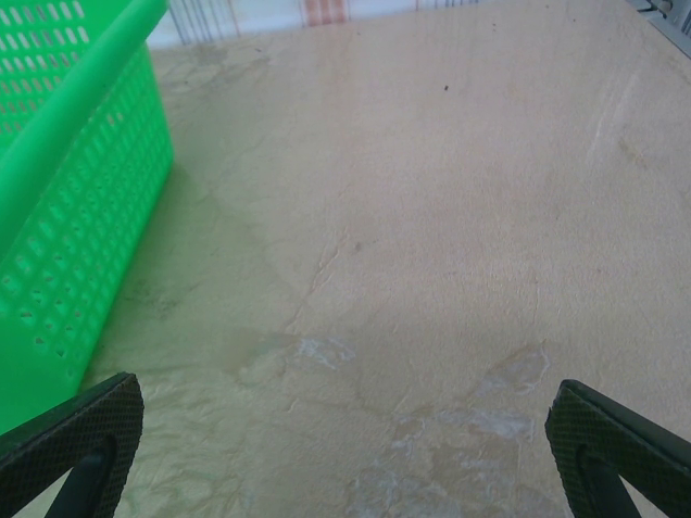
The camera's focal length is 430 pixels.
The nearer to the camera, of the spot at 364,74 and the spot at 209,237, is the spot at 209,237.
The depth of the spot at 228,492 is 146 millimetres.
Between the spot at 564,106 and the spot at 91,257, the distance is 266 millimetres.
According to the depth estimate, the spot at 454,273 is 191 millimetres from the camera.
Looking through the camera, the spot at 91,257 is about 172 millimetres away.
